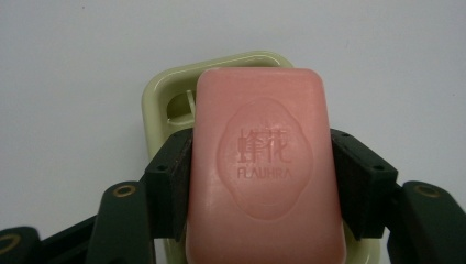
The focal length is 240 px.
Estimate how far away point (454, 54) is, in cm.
18.3
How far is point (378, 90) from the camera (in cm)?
16.7
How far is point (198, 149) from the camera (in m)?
0.08
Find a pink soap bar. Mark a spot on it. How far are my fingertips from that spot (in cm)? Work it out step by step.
Where the fingertips would meet: at (253, 148), depth ≈ 11.4 cm
Pink soap bar: at (264, 217), depth ≈ 7.0 cm
Forward = object depth − fingertip depth = 7.0 − 11.4 = -4.4 cm
Right of the fingertips ≈ 0.0 cm
Down from the fingertips ≈ 1.8 cm
Straight-line distance = √(forward² + right² + down²) = √((-4.4)² + 0.0² + 1.8²) = 4.8 cm
